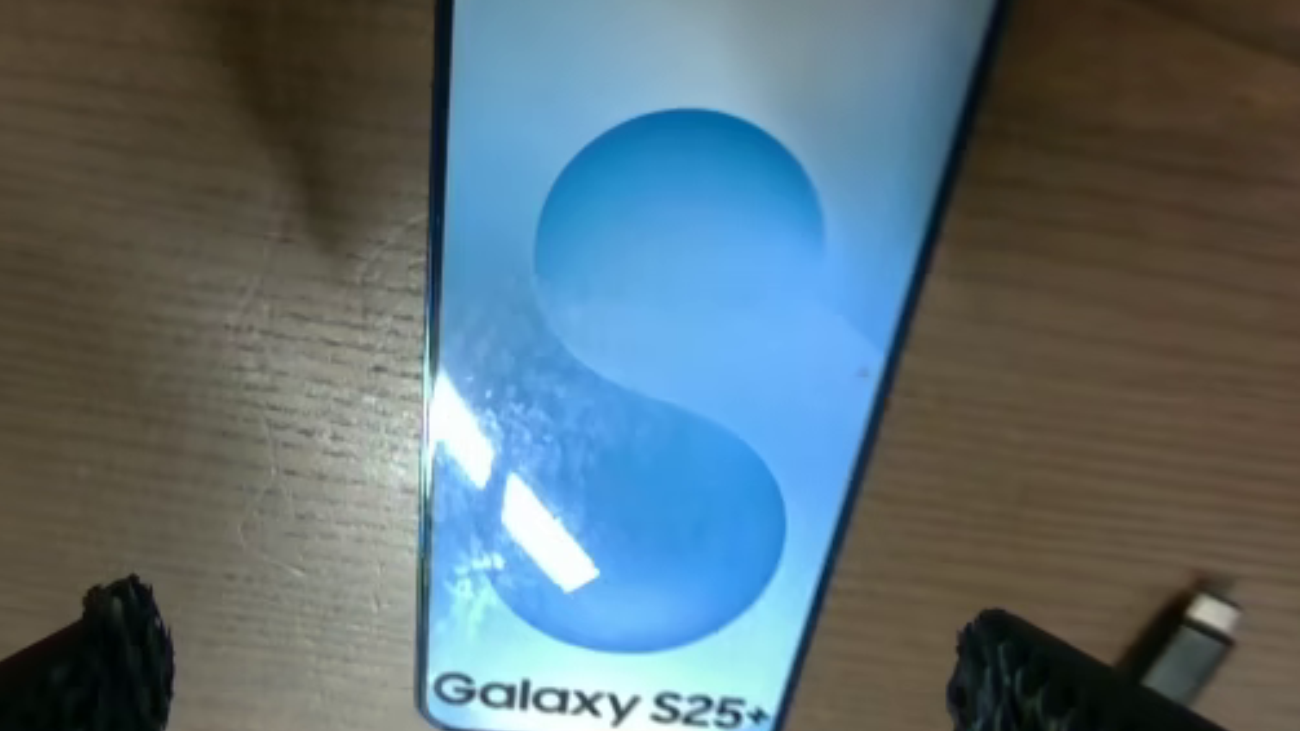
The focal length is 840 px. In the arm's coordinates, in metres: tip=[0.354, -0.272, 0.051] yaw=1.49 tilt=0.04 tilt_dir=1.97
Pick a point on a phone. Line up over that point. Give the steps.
Phone: pixel (717, 55)
Spot straight below the gripper: (544, 439)
Gap right in the image: about 0.024 m
Gap up in the image: about 0.061 m
Image right, in the arm's axes = (cos(yaw), sin(yaw)) = (cos(1.49), sin(1.49)) = (0.081, 0.997)
Image up, in the arm's axes = (-sin(yaw), cos(yaw)) = (-0.997, 0.081)
Move = gap right * image right + gap up * image up = 0.024 * (0.081, 0.997) + 0.061 * (-0.997, 0.081) = (-0.059, 0.029) m
Target = tip + move = (0.354, -0.272) + (-0.059, 0.029) = (0.295, -0.243) m
Distance to move = sqrt((-0.059)^2 + 0.029^2) = 0.066 m
Lined up already (within 0.02 m)? 0.066 >= 0.02, so no
